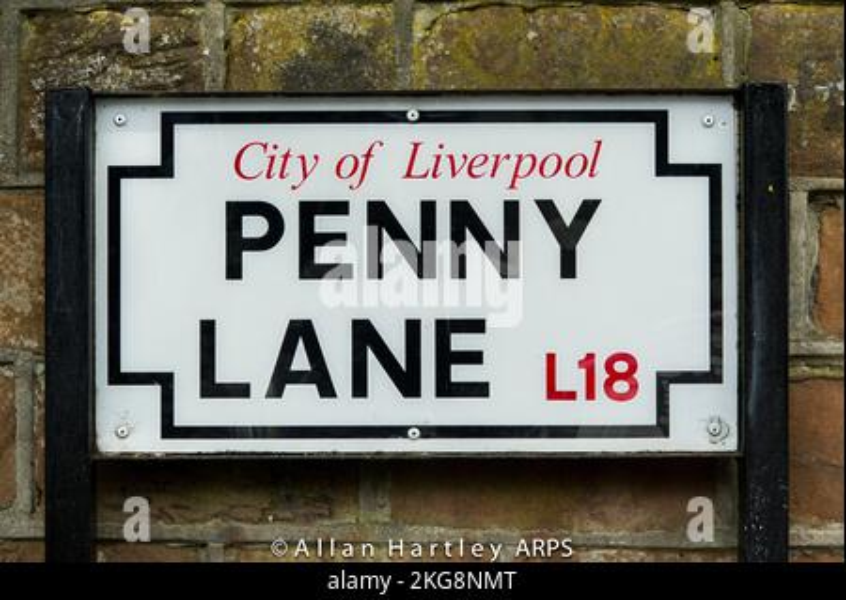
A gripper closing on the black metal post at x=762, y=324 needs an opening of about 0.05 m.
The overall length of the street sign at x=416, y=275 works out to 0.76 m.
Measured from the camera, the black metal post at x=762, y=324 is 2.50 m away.
